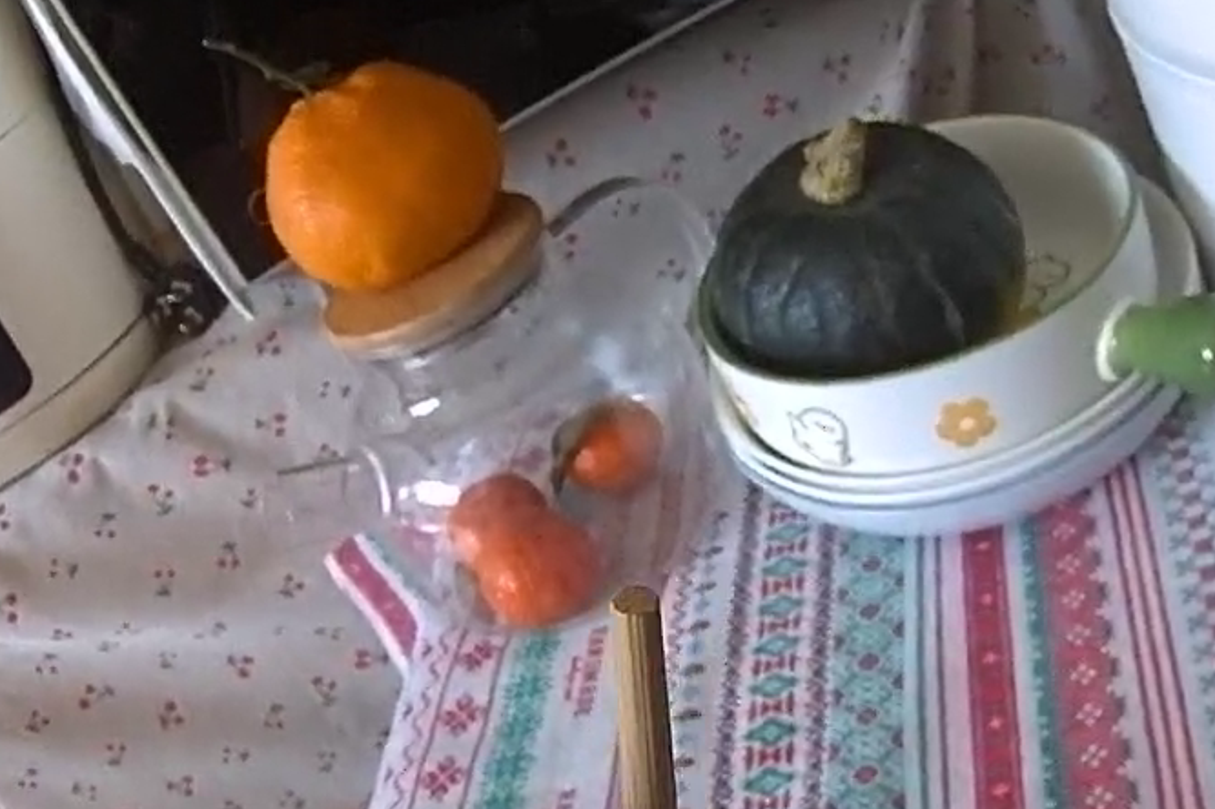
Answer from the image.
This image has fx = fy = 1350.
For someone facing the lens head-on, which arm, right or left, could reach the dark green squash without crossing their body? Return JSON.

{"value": "left"}

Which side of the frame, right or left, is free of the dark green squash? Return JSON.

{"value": "left"}

